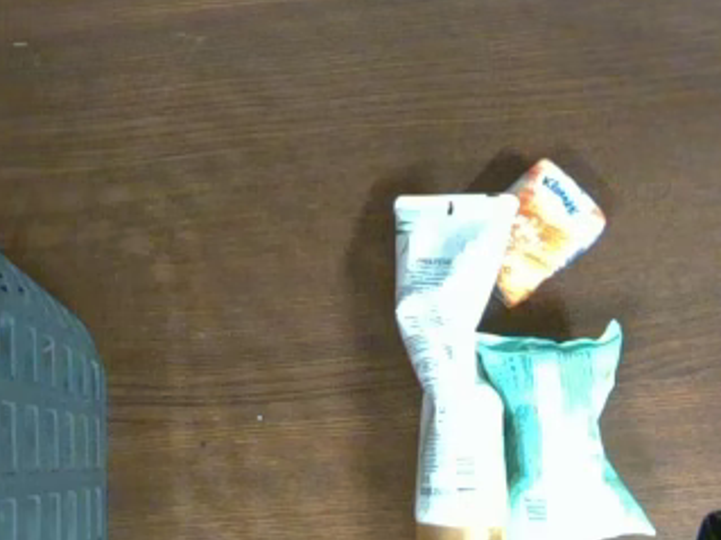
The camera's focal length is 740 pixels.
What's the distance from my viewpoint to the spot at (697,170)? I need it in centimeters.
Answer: about 45.7cm
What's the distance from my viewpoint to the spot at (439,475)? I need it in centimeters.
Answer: about 37.1cm
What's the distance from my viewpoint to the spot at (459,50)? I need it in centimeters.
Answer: about 48.5cm
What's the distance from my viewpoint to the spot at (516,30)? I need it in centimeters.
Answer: about 48.7cm
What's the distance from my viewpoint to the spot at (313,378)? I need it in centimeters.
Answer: about 43.6cm
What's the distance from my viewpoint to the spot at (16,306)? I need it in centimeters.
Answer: about 30.9cm
